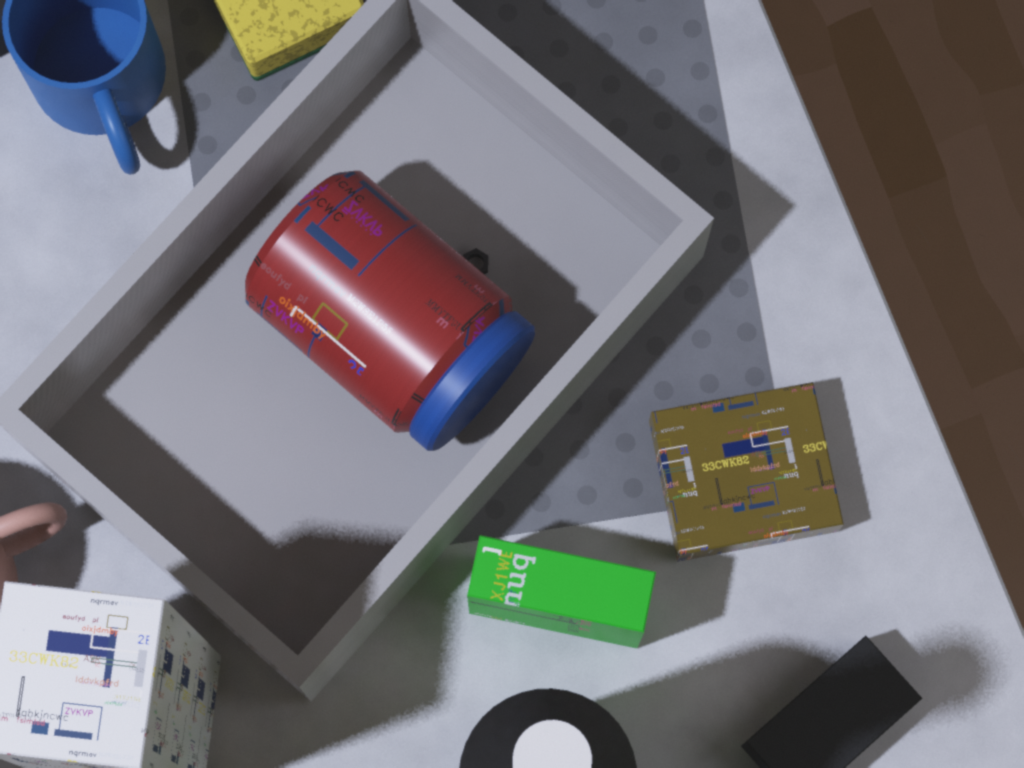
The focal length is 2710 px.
### camera to the jar seen at <387, 309> distance pls
129 centimetres

### Taking depth into account, what's the distance between the mug seen at <88, 55> and the spot at pixel <582, 209>?
27 centimetres

### If you measured straight from the box seen at <560, 592> to the spot at pixel <275, 219> with a ruler, what would you get?
26 centimetres

### Now find how far the spot at pixel <521, 227> is from the jar seen at <387, 309>.
12 centimetres

### the camera and the spot at pixel <1016, 553> more than 97 centimetres apart? True or false?
true

### Please tell me the depth of the mug seen at <88, 55> as seen from the camera.
140 centimetres

